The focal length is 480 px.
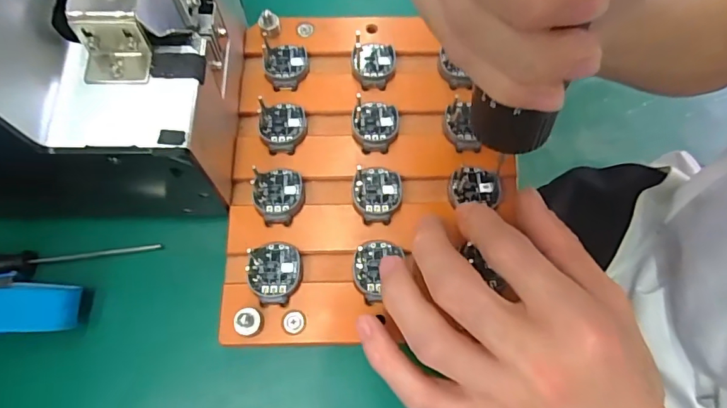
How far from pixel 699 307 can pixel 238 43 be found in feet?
1.066

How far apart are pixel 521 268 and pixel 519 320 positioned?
21mm

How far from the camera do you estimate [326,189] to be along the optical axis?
24.9cm

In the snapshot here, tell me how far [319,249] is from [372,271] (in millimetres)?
28

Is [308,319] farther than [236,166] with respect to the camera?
No

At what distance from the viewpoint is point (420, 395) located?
0.614ft

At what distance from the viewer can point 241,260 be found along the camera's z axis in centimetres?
23.6

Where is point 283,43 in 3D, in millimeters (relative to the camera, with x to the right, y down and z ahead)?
(-47, -94, 279)

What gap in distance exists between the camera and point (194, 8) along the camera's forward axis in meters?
0.209

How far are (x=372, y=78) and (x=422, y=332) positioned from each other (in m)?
0.146

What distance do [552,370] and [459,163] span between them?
114 mm

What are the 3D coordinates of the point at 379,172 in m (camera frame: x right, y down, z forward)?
(0.008, -0.017, 0.247)

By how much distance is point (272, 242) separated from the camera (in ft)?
0.773

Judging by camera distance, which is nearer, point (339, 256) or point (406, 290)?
point (406, 290)

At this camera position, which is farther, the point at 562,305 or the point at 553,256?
the point at 553,256

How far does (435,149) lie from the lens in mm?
255

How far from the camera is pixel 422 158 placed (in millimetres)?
253

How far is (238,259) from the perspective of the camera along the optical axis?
23.7 cm

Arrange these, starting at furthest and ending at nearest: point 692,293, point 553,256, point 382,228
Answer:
point 692,293, point 382,228, point 553,256

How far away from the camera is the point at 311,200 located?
246mm

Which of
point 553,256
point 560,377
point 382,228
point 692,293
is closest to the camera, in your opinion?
point 560,377

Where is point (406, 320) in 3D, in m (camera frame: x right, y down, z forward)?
(0.016, 0.044, 0.181)

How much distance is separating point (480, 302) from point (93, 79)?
174 millimetres
